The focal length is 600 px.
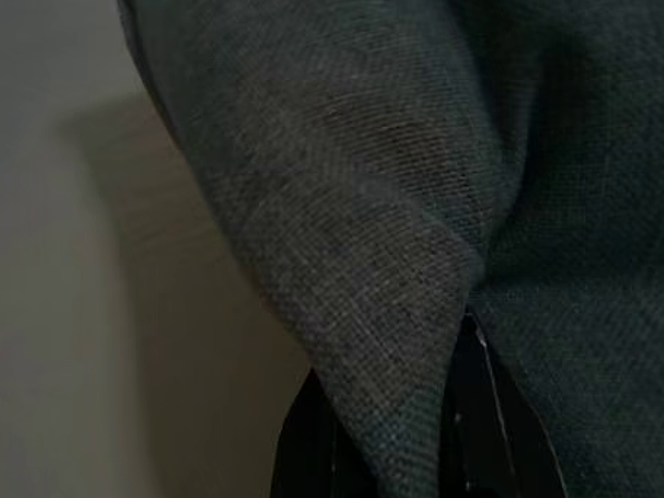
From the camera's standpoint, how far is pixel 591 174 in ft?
0.279

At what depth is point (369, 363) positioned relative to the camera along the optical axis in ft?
0.220

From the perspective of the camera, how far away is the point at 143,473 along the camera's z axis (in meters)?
0.220

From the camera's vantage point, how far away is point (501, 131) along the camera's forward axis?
0.290ft

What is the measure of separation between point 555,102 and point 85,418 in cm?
22.1

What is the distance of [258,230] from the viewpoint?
7.7 centimetres

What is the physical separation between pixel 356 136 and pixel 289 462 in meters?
0.042

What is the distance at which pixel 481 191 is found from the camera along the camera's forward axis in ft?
0.268

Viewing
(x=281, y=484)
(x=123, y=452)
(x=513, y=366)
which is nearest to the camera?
(x=281, y=484)

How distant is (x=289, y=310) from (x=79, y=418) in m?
0.203

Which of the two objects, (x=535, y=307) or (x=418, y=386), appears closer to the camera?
(x=418, y=386)

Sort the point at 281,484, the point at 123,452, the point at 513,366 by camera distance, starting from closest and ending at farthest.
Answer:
1. the point at 281,484
2. the point at 513,366
3. the point at 123,452

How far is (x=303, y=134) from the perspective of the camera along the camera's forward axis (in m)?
0.081

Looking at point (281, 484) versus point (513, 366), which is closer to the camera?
point (281, 484)

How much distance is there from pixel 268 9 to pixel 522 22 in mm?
37

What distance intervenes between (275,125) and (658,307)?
0.064 metres

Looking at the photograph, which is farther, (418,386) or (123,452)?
(123,452)

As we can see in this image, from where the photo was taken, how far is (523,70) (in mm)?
85

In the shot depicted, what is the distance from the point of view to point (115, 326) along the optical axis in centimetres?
26.5

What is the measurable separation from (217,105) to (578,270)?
62 millimetres

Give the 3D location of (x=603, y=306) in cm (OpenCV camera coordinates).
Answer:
(4.3, 0.9, 9.2)

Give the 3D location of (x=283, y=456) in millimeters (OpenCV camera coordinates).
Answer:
(-5, 23, 66)

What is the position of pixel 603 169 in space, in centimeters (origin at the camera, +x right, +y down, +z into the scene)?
(3.9, -1.2, 8.4)
